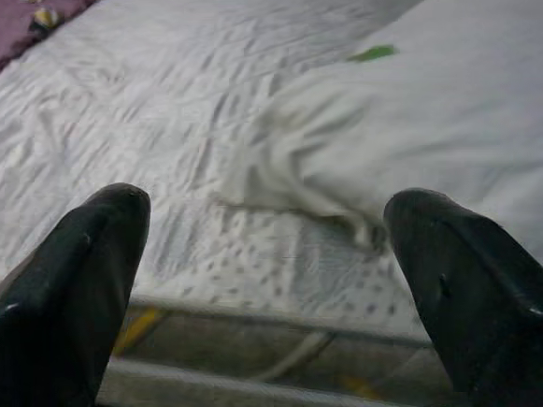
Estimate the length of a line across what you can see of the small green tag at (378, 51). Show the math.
Real size: about 4.4 cm
Edge pixels: (348, 60), (395, 47)
Size in pixels = sqrt((395 - 348)^2 + (60 - 47)^2) = 49 px
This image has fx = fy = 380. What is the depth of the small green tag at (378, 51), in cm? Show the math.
Distance from the camera = focal length * real size / size in pixels = 380 * 4.4 / 49 = 34.1 cm
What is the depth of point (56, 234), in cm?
6.9
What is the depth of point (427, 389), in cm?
30.1
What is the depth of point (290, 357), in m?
0.319
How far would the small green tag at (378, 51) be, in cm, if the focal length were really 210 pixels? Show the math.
Distance from the camera = focal length * real size / size in pixels = 210 * 4.4 / 49 = 18.9 cm
